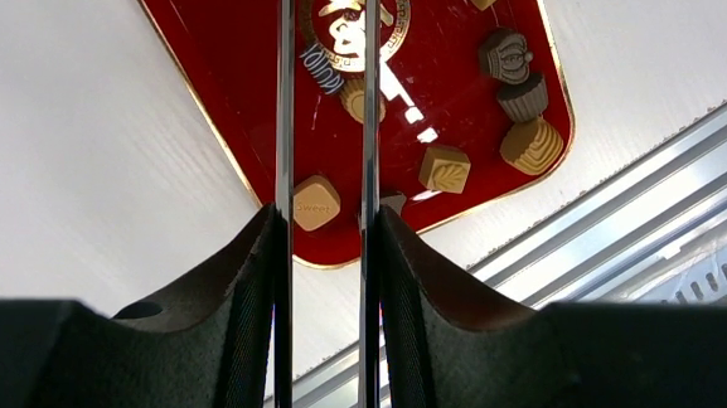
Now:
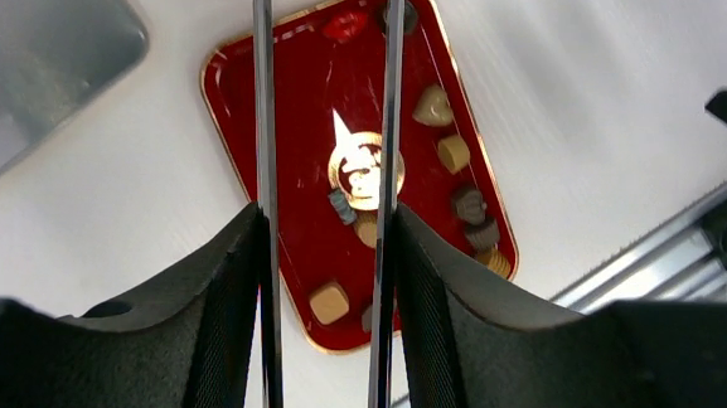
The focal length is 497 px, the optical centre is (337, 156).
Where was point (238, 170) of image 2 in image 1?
[163, 24]
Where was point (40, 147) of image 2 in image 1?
out of view
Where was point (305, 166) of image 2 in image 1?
[263, 12]
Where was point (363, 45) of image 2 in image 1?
out of view
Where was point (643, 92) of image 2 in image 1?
out of view
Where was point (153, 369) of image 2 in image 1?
on the gripper
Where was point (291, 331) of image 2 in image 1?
hidden
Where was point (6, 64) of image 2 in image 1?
out of view
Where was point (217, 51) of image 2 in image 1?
out of view
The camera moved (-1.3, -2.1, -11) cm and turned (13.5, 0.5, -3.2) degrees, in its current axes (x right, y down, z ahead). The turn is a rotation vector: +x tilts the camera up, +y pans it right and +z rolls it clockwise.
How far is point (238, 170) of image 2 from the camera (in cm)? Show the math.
In image 1: (163, 24)
Lens distortion: small
With the camera's turn undone = (163, 24) rotated by (-13.5, -0.5, 3.2) degrees = (169, 135)
Shift in x = 169 - 238 = -69 px
Pixels from centre = 169 - 337 = -168 px
Depth = (focal length * move right - pixels from centre * move ahead) / shift = (497 * (-1.3) - (-168) * (-11)) / (-69) = (-646.1 - 1848) / (-69) = -2494.1 / (-69) = 36.1 cm
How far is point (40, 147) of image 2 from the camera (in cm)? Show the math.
In image 1: out of view, so can't triangulate
Estimated depth: about 34.6 cm
